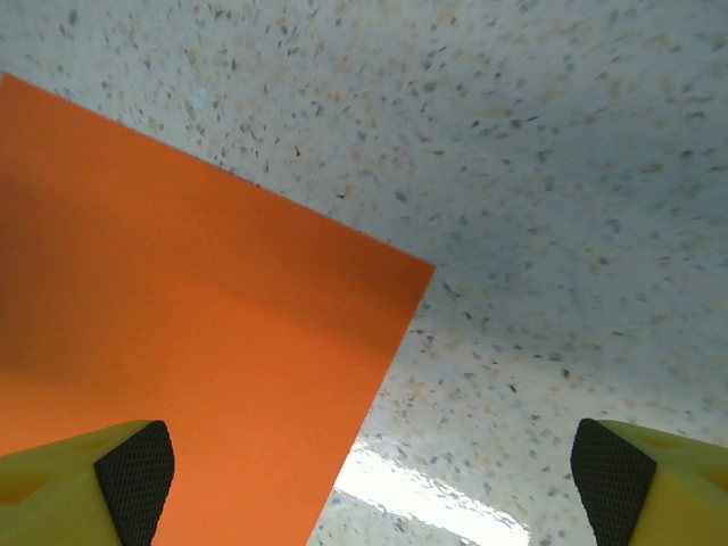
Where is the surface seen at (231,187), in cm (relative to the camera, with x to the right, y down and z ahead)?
(-4.7, -3.2, 15.6)

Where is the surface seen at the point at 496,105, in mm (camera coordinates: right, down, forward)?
(40, -53, 135)

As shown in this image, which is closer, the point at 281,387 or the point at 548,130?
the point at 548,130

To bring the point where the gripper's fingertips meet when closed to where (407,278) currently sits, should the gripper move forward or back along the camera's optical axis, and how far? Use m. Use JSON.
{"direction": "forward", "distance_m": 0.051}

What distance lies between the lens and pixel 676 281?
127mm

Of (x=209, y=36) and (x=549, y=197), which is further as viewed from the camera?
(x=209, y=36)

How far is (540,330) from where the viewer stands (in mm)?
135

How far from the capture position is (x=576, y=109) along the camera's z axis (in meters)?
0.130

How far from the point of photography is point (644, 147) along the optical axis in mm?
127

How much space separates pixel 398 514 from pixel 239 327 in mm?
84

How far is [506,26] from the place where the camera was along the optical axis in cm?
13.4

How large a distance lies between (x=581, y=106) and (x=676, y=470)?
0.339ft

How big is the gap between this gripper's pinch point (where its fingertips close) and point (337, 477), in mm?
69

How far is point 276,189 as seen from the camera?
153 millimetres

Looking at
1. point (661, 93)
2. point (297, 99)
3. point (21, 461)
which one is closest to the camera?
point (21, 461)

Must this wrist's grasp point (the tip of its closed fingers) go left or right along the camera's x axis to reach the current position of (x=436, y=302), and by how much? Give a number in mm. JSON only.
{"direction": "right", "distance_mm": 21}

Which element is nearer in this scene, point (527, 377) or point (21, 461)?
point (21, 461)

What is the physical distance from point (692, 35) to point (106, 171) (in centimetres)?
19.7

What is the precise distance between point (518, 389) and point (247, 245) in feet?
0.334

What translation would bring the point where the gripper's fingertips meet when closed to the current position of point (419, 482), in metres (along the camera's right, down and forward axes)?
(0.016, 0.033, 0.053)

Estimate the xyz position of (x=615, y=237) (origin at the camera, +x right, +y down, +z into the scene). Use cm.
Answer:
(7.3, -1.2, 13.0)

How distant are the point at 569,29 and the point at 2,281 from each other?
0.750 feet

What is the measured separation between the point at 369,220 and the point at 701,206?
0.315 feet

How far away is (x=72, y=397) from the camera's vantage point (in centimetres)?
17.6

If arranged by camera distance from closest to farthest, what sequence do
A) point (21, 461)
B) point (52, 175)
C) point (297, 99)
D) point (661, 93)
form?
1. point (21, 461)
2. point (661, 93)
3. point (297, 99)
4. point (52, 175)

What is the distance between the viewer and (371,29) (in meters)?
0.143

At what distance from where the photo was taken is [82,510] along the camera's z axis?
66 millimetres
